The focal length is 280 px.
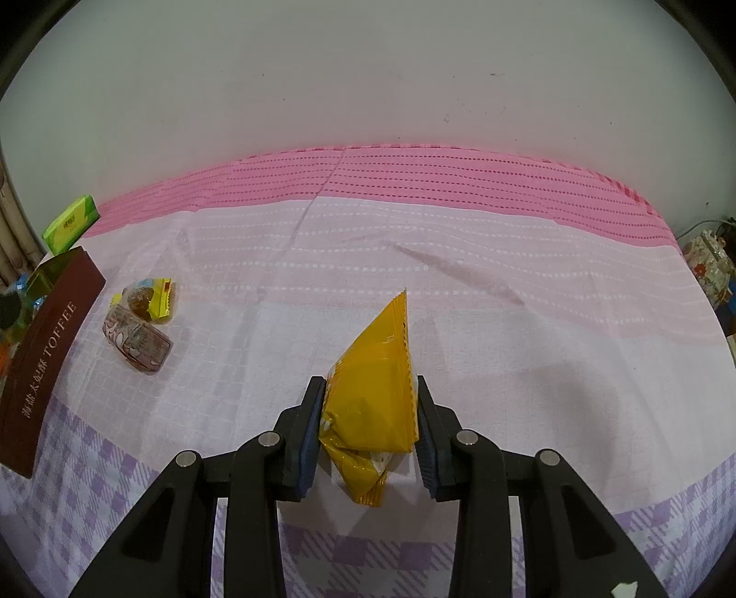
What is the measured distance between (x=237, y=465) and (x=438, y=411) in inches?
2.61

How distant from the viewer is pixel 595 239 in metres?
0.20

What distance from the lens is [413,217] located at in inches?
8.57

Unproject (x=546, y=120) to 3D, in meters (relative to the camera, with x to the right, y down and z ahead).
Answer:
(0.240, -0.257, 0.254)

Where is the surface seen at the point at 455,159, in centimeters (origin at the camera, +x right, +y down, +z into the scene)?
(10.5, -18.1, 28.7)

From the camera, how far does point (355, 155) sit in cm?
31.1

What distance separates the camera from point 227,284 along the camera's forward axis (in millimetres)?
181

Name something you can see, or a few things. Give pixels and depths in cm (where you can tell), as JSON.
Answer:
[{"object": "brown toffee box", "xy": [46, 359]}, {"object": "pink tablecloth", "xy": [506, 299], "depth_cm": 15.7}, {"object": "yellow packet", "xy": [375, 386], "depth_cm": 9.2}]

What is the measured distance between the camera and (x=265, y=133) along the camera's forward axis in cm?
32.5

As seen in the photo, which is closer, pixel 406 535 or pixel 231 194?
pixel 406 535

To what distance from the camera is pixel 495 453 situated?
0.07 meters

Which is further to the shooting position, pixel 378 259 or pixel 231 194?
pixel 231 194

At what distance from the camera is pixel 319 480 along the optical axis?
0.10 m

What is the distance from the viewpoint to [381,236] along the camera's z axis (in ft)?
0.66

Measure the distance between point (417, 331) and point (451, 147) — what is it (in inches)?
11.27

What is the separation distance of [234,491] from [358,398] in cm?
5.0

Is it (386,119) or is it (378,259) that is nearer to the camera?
(378,259)

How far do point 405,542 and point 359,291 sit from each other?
0.13m
